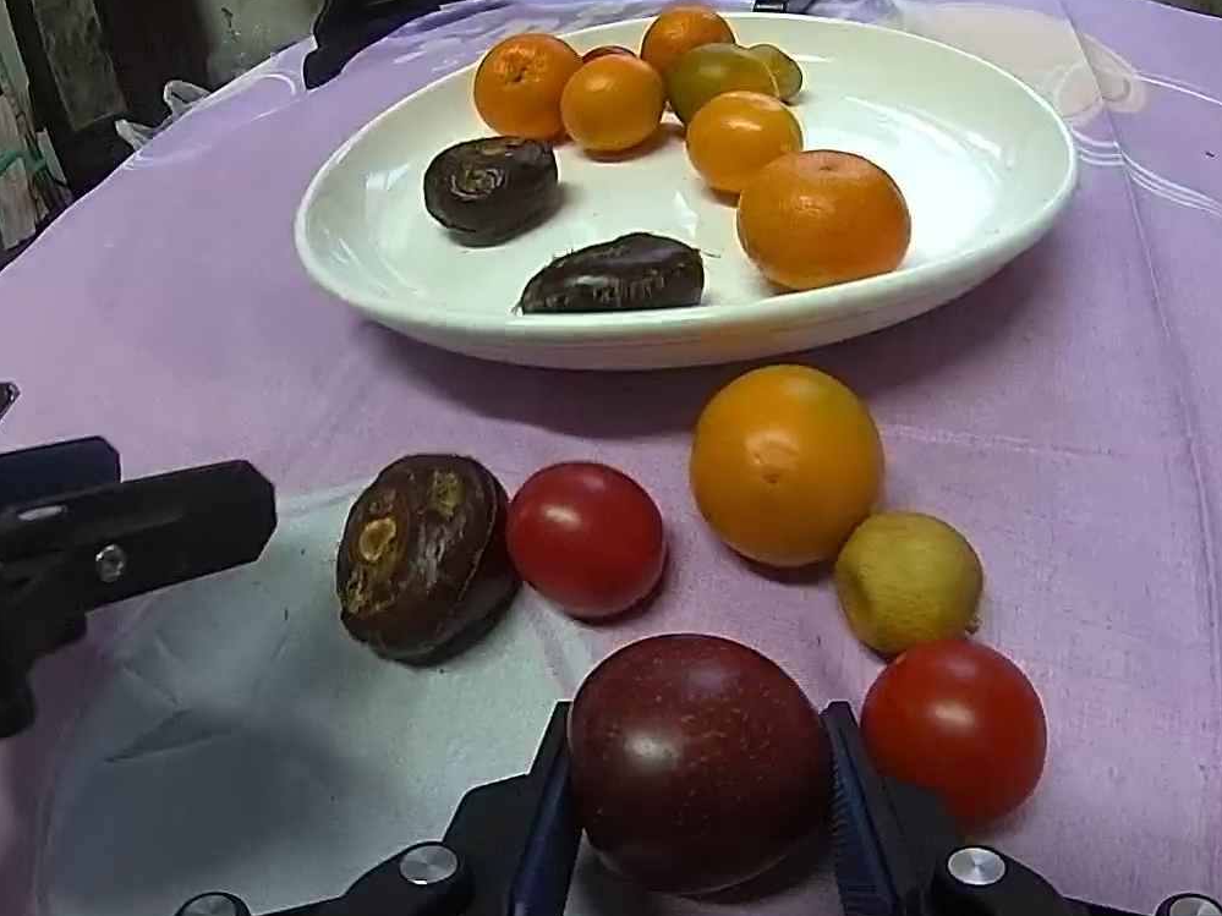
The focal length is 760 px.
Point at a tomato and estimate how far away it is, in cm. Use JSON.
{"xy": [955, 724], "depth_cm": 10.2}
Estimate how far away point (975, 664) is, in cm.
10.9
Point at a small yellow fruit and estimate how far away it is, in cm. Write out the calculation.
Position in the image: (908, 569)
Edge pixels: (839, 597), (979, 558)
Size in pixels = √((979 − 839)² + (597 − 558)²) = 145 px
Physical size ≈ 2.5 cm
Distance = focal length × physical size / size in pixels = 760 × 2.5 / 145 = 13.1 cm
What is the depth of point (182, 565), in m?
0.101
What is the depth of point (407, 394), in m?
0.192
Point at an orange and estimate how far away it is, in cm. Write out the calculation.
Position in the image: (785, 465)
Edge pixels: (723, 538), (846, 386)
Size in pixels = √((846 − 723)² + (538 − 386)²) = 196 px
Physical size ≈ 3.6 cm
Distance = focal length × physical size / size in pixels = 760 × 3.6 / 196 = 14.0 cm
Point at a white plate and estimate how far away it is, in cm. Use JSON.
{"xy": [976, 149], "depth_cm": 22.8}
